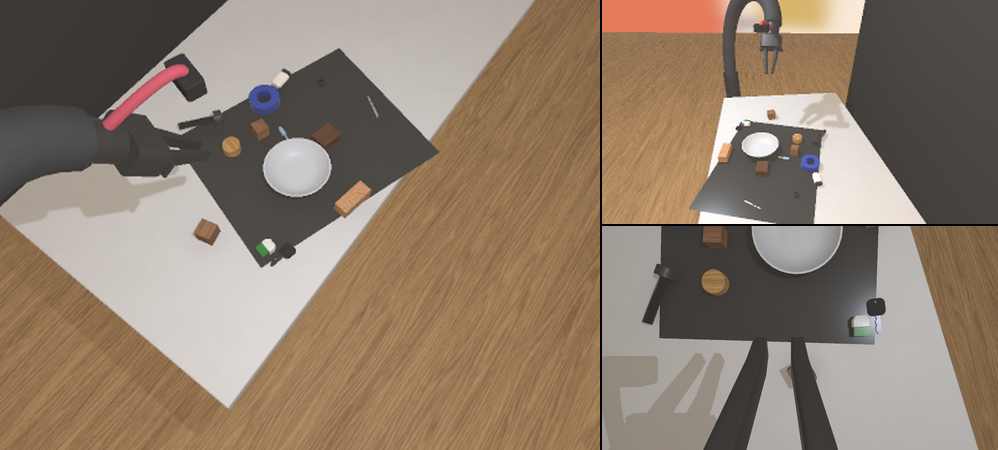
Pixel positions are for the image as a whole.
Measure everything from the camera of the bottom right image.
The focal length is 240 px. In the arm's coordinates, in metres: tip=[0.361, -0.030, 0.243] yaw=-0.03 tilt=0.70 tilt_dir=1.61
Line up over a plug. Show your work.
Plug: at (860, 325)
Where the gripper would land if lowered vertically: (797, 339)
Gap right in the picture ≈ 0.095 m
Gap up in the picture ≈ 0.019 m
Picture right, in the arm's axes = (cos(yaw), sin(yaw)) = (cos(-0.03), sin(-0.03)) = (1.000, -0.030)
Picture up, in the arm's axes = (-sin(yaw), cos(yaw)) = (0.030, 1.000)
Move = gap right × picture right + gap up × picture up = 0.095 × (1.000, -0.030) + 0.019 × (0.030, 1.000) = (0.096, 0.016) m
Target = tip + move = (0.361, -0.030) + (0.096, 0.016) = (0.457, -0.014) m
Distance to move = √(0.096² + 0.016²) = 0.097 m
Lined up to begin with (within 0.02 m)? 0.097 ≥ 0.02, so no
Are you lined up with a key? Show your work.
Key: at (876, 311)
Where the gripper would land if lowered vertically: (797, 339)
Gap right in the picture ≈ 0.123 m
Gap up in the picture ≈ 0.043 m
Picture right, in the arm's axes = (cos(yaw), sin(yaw)) = (cos(-0.03), sin(-0.03)) = (1.000, -0.030)
Picture up, in the arm's axes = (-sin(yaw), cos(yaw)) = (0.030, 1.000)
Move = gap right × picture right + gap up × picture up = 0.123 × (1.000, -0.030) + 0.043 × (0.030, 1.000) = (0.124, 0.039) m
Target = tip + move = (0.361, -0.030) + (0.124, 0.039) = (0.485, 0.009) m
Distance to move = √(0.124² + 0.039²) = 0.130 m
Lined up (within 0.02 m)? 0.130 ≥ 0.02, so no
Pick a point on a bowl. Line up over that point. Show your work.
Bowl: at (796, 246)
Where the gripper would land if lowered vertically: (797, 339)
Gap right in the picture ≈ 0.001 m
Gap up in the picture ≈ 0.144 m
Picture right, in the arm's axes = (cos(yaw), sin(yaw)) = (cos(-0.03), sin(-0.03)) = (1.000, -0.030)
Picture up, in the arm's axes = (-sin(yaw), cos(yaw)) = (0.030, 1.000)
Move = gap right × picture right + gap up × picture up = 0.001 × (1.000, -0.030) + 0.144 × (0.030, 1.000) = (0.005, 0.144) m
Target = tip + move = (0.361, -0.030) + (0.005, 0.144) = (0.366, 0.114) m
Distance to move = √(0.005² + 0.144²) = 0.144 m
Lined up to begin with (within 0.02 m)? 0.144 ≥ 0.02, so no
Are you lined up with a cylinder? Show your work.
Cylinder: at (715, 282)
Where the gripper would land if lowered vertically: (797, 339)
Gap right in the picture ≈ -0.122 m
Gap up in the picture ≈ 0.085 m
Picture right, in the arm's axes = (cos(yaw), sin(yaw)) = (cos(-0.03), sin(-0.03)) = (1.000, -0.030)
Picture up, in the arm's axes = (-sin(yaw), cos(yaw)) = (0.030, 1.000)
Move = gap right × picture right + gap up × picture up = -0.122 × (1.000, -0.030) + 0.085 × (0.030, 1.000) = (-0.119, 0.089) m
Target = tip + move = (0.361, -0.030) + (-0.119, 0.089) = (0.242, 0.059) m
Distance to move = √((-0.119)² + 0.089²) = 0.149 m
Lined up (within 0.02 m)? 0.149 ≥ 0.02, so no
